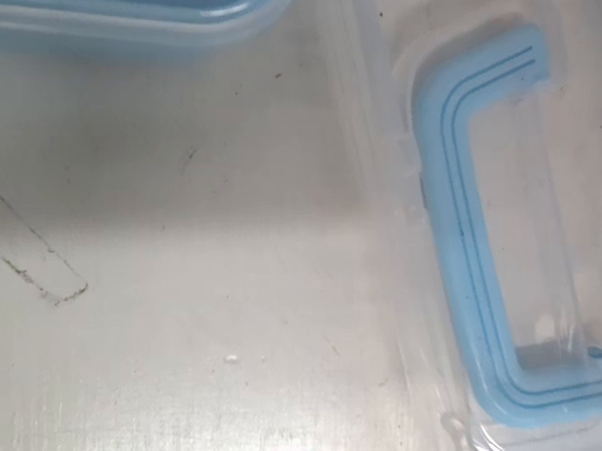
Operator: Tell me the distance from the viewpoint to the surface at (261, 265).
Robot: 19.5 cm.
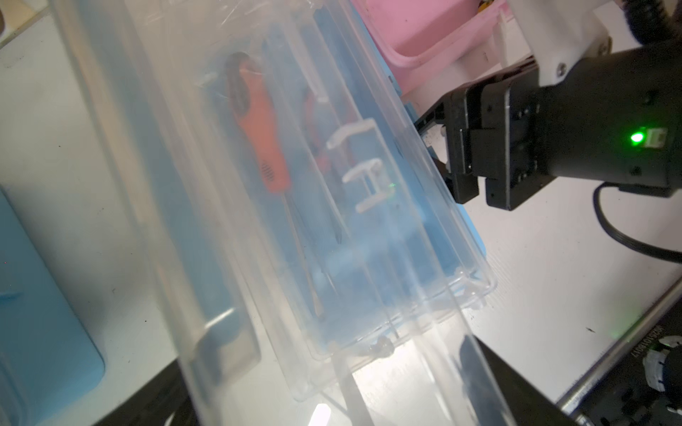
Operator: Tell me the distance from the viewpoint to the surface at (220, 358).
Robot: 20.5 cm.
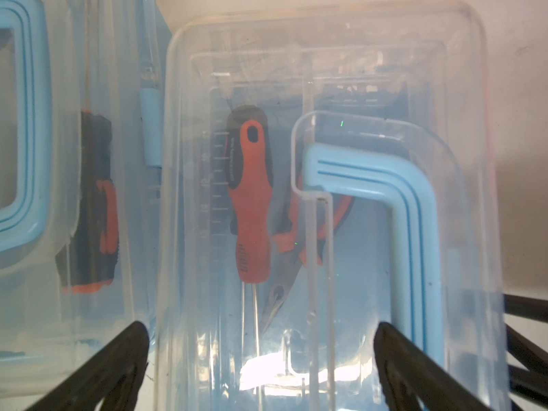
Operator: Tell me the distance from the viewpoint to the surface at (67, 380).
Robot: 6.3 cm.
